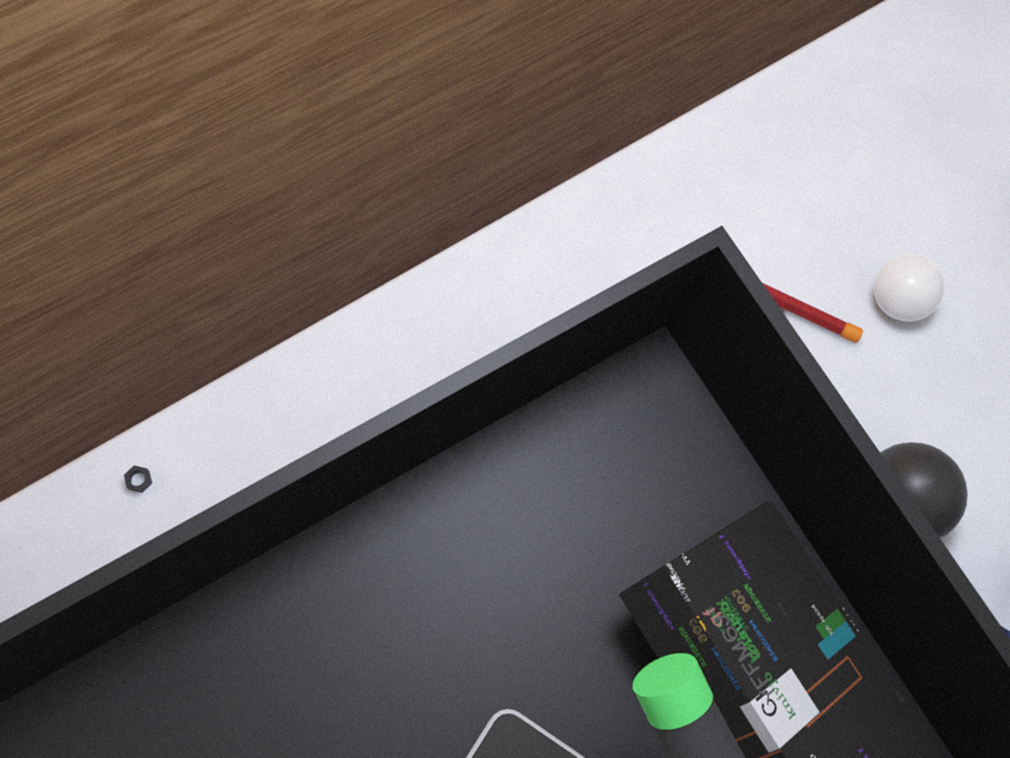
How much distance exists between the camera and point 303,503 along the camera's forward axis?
0.57 m

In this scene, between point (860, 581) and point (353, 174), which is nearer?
point (860, 581)

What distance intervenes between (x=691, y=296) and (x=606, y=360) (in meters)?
0.07

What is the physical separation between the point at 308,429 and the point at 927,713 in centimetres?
37.5

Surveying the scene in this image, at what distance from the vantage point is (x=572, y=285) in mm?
696

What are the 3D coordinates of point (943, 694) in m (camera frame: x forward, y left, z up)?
(0.604, -0.228, -0.164)

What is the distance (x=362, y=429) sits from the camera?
0.53 meters

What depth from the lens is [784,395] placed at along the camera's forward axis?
1.958ft

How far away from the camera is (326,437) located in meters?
0.65

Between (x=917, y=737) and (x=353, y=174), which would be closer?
(x=917, y=737)

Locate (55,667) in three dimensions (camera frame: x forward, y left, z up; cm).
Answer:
(59.2, 22.9, -14.7)

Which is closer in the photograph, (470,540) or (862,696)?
(862,696)

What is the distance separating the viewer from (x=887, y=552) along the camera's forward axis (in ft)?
1.91

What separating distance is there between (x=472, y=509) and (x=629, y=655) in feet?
0.38

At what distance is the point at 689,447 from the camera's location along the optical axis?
0.67 m

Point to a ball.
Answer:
(909, 287)

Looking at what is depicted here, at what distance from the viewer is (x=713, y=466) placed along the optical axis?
2.191 feet

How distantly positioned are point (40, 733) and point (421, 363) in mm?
278
